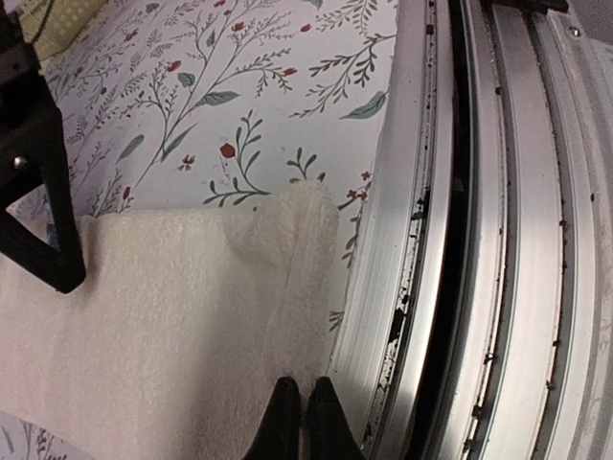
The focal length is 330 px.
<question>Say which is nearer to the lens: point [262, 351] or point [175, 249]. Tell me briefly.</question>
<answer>point [262, 351]</answer>
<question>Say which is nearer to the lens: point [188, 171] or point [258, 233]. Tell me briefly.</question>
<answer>point [258, 233]</answer>
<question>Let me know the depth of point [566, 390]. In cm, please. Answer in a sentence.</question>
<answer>The camera is 8.8 centimetres from point [566, 390].</answer>
